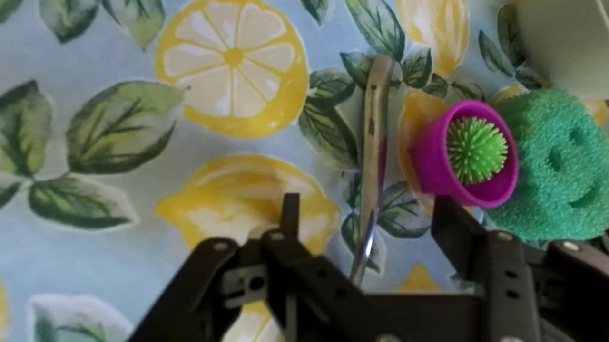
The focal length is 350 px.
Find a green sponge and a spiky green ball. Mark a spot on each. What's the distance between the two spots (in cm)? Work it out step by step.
Green sponge: pixel (547, 166), depth ≈ 20.0 cm
Spiky green ball: pixel (477, 151), depth ≈ 19.0 cm
Difference in the image plane ≈ 4.6 cm
Depth difference = 20.0 - 19.0 = 1.0 cm
Total distance = √(difference in the image plane² + depth difference²) = √(4.6² + 1.0²) = 4.7 cm
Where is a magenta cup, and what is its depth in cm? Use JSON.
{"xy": [430, 162], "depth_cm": 18.9}
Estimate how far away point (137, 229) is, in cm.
14.2
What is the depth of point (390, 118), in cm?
20.7
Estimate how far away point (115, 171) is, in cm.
14.2
